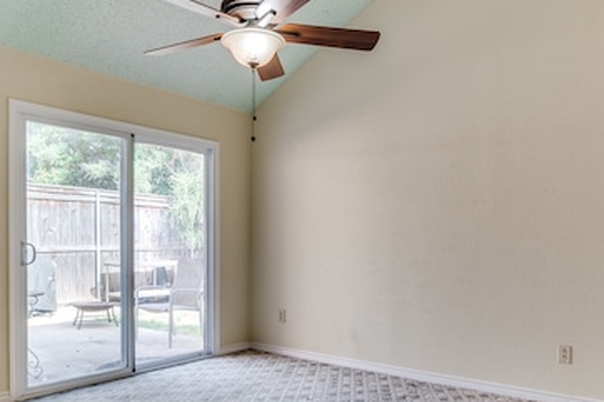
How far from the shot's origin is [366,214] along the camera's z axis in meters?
4.23

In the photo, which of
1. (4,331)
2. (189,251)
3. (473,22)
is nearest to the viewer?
(4,331)

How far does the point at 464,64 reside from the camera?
384cm

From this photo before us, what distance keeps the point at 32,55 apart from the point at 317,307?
2907 millimetres

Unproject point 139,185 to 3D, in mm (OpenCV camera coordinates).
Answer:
(-1332, -114, 4173)

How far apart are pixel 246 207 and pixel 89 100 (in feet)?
5.78

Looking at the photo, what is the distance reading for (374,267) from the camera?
4.15 metres

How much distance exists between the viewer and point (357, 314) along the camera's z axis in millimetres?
4230

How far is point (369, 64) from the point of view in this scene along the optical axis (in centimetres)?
429

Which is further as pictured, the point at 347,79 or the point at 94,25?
the point at 347,79

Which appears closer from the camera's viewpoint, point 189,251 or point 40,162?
point 40,162

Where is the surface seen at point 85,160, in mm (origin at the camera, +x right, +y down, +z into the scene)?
(-1609, -289, 3804)

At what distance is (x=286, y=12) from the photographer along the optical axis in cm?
222

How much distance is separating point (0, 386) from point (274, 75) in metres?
2.65

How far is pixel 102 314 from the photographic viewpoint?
12.8 ft

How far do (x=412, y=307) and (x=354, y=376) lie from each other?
0.71m

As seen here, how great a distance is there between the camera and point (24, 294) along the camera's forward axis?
334 centimetres

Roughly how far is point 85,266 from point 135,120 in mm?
1205

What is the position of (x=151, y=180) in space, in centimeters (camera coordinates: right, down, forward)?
(-126, -16, 427)

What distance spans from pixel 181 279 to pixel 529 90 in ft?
10.2

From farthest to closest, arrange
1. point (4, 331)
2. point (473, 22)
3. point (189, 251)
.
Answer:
point (189, 251) → point (473, 22) → point (4, 331)

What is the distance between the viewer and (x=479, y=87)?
3.77 m
